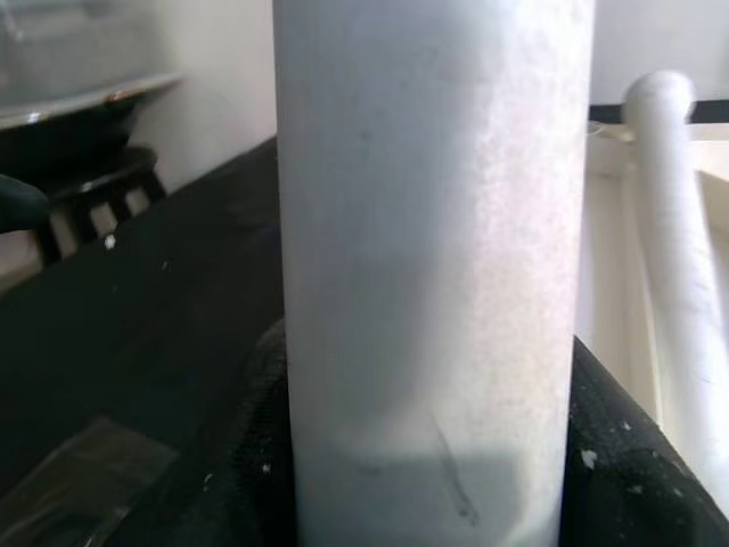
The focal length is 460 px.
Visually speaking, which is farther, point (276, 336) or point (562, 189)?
point (276, 336)

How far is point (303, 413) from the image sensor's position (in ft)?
0.198

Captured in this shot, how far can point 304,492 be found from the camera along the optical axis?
6.4 centimetres

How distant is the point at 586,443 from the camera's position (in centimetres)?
6.0

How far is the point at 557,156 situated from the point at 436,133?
0.050 ft

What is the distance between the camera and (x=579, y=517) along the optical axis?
0.202 feet

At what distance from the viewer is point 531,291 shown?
54 mm

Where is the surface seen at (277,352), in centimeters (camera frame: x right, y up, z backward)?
(-1.4, -1.3, -7.3)

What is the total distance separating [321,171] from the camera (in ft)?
0.180

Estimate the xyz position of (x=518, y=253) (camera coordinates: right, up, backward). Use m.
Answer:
(0.018, 0.002, -0.053)

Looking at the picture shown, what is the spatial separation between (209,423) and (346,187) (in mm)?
39

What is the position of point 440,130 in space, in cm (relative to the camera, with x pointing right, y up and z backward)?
(0.8, 1.5, -5.0)

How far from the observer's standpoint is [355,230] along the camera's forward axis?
0.054 m

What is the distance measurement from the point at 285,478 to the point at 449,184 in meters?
0.045

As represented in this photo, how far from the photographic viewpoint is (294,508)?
2.60 inches

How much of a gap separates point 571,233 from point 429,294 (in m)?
0.020

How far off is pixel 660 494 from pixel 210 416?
2.32 inches

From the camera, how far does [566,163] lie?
5.5 cm

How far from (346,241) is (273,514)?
0.127 ft
